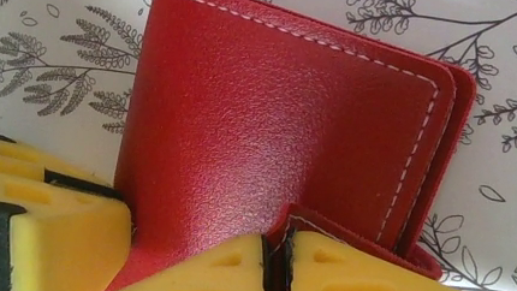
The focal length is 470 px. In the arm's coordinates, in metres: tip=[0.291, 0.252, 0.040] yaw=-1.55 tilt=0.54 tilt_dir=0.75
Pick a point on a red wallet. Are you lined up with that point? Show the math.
Red wallet: pixel (268, 108)
Going straight down, the gripper lands at: (293, 238)
Offset right in the picture ≈ -0.005 m
Offset up in the picture ≈ 0.028 m
Picture right, in the arm's axes = (cos(yaw), sin(yaw)) = (cos(-1.55), sin(-1.55)) = (0.021, -1.000)
Picture up, in the arm's axes = (-sin(yaw), cos(yaw)) = (1.000, 0.021)
Move = offset right · picture right + offset up · picture up = -0.005 · (0.021, -1.000) + 0.028 · (1.000, 0.021) = (0.028, 0.006) m
Target = tip + move = (0.291, 0.252) + (0.028, 0.006) = (0.319, 0.258) m
Distance to move = √(0.028² + 0.006²) = 0.029 m
Lined up (within 0.02 m)? 0.029 ≥ 0.02, so no
